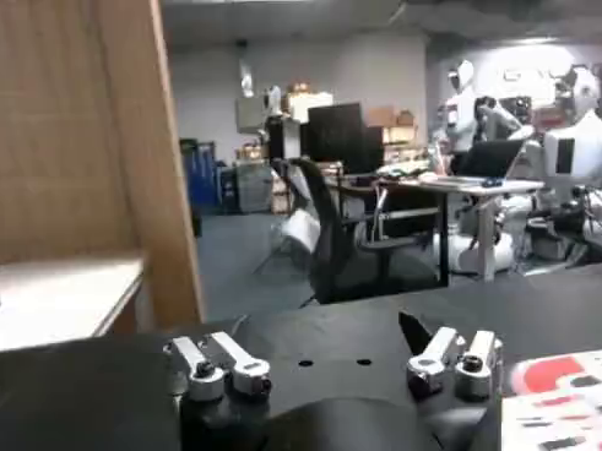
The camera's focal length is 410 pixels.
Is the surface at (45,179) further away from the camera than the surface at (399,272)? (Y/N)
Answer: N.
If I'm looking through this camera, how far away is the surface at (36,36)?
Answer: 114.6 cm.
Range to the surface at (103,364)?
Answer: 51.2 cm.
